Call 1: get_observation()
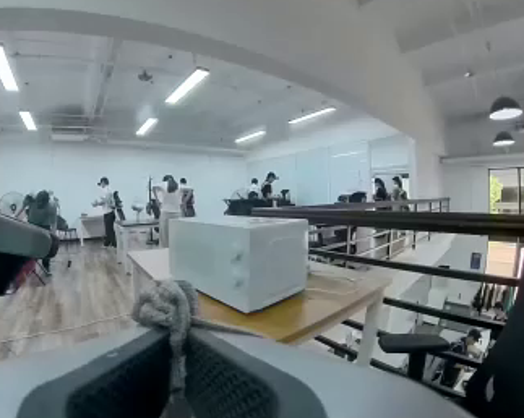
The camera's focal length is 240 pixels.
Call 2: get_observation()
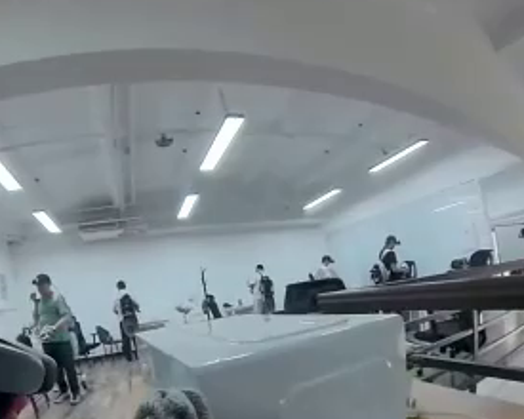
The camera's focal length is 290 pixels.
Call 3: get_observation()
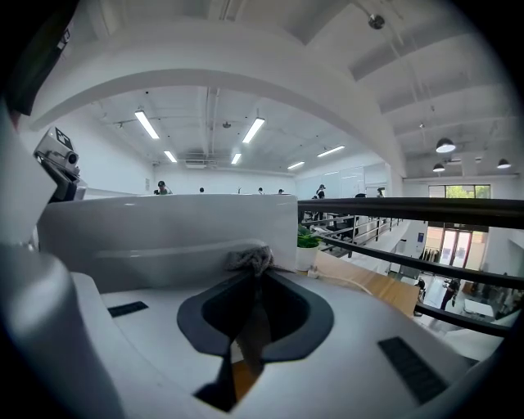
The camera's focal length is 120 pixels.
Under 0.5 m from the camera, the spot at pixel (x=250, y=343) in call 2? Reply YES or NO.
YES

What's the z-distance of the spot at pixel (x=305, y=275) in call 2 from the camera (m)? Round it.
Around 5.9 m

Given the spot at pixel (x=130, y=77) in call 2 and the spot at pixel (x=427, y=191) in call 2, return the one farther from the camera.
The spot at pixel (x=427, y=191) in call 2

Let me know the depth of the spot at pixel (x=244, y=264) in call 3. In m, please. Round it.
Around 0.1 m

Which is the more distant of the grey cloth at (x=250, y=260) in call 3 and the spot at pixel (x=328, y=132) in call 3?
The spot at pixel (x=328, y=132) in call 3

